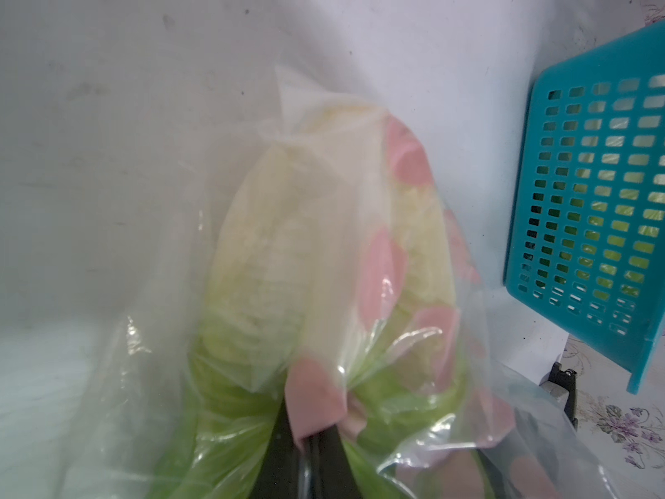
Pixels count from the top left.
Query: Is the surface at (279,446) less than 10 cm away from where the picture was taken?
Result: Yep.
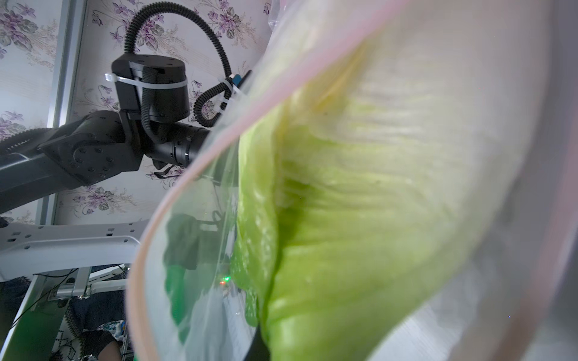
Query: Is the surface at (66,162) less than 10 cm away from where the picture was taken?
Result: Nope.
